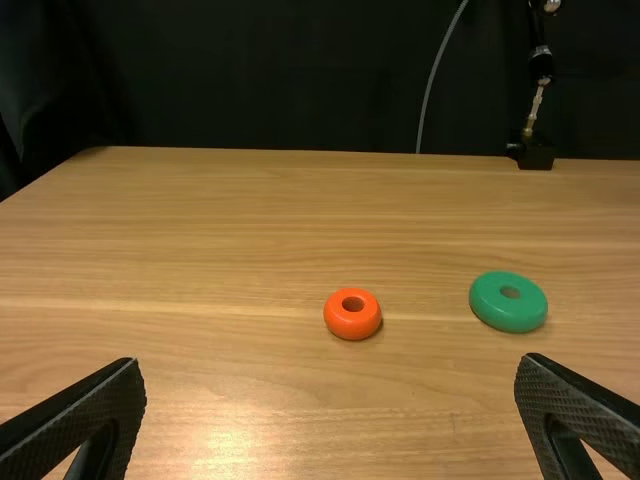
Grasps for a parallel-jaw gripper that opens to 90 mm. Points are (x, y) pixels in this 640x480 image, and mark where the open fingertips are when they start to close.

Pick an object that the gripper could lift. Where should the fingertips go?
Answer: [[310, 317], [393, 324]]

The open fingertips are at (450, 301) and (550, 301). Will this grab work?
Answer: Yes

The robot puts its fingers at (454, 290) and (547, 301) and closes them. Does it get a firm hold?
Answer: Yes

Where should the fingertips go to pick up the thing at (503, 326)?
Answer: [[456, 289], [558, 326]]

